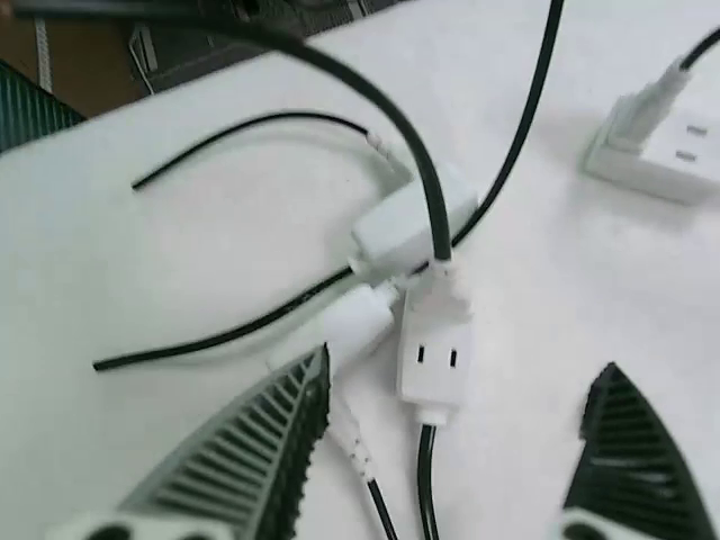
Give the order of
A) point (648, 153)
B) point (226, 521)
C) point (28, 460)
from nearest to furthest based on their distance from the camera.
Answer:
point (226, 521), point (648, 153), point (28, 460)

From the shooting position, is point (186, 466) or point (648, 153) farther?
point (648, 153)

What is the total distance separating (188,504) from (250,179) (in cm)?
19.8

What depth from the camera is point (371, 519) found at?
21.3 cm

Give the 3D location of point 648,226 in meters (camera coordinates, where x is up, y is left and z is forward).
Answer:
(0.020, -0.120, 0.213)

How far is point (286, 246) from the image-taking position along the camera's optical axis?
0.247 metres

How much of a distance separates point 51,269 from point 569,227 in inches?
10.32

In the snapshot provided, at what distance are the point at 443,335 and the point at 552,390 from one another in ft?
0.160

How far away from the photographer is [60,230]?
27.6cm

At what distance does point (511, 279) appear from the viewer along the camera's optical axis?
221mm

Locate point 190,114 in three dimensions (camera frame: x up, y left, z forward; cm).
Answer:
(8.5, 9.1, 27.1)

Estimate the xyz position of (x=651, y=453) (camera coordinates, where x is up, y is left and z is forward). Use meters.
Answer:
(-0.031, -0.050, 0.088)

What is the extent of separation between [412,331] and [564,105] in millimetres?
124

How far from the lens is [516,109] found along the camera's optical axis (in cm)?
23.5

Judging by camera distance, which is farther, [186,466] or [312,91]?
[312,91]

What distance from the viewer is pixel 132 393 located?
25.0 cm

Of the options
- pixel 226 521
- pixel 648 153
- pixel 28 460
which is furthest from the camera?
pixel 28 460

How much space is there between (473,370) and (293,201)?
0.384 ft

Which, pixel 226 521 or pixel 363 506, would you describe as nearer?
pixel 226 521

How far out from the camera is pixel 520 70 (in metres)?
0.236

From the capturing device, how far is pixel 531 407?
0.208 metres

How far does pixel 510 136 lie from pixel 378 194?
66mm

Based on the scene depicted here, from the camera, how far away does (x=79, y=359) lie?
0.854 ft
